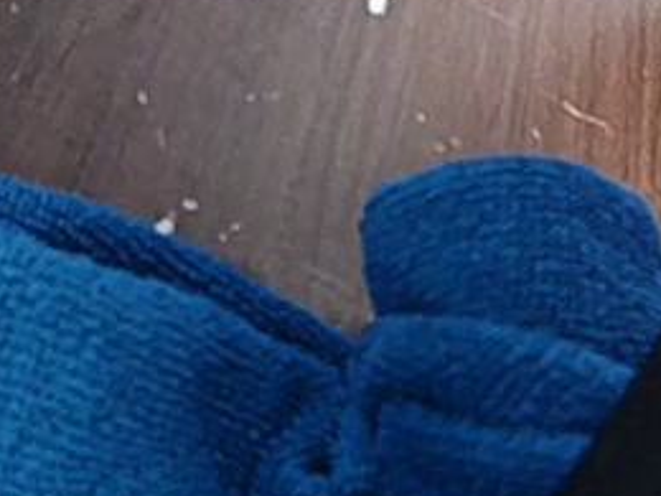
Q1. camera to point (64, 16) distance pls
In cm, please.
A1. 10.1

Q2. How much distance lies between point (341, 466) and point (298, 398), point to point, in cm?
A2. 1.3

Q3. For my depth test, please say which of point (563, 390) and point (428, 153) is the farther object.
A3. point (428, 153)

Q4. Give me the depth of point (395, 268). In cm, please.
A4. 8.9

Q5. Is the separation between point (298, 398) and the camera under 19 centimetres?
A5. Yes

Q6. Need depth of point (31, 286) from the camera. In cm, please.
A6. 8.2

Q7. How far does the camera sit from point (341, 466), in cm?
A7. 8.6

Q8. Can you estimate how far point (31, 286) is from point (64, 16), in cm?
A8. 3.8

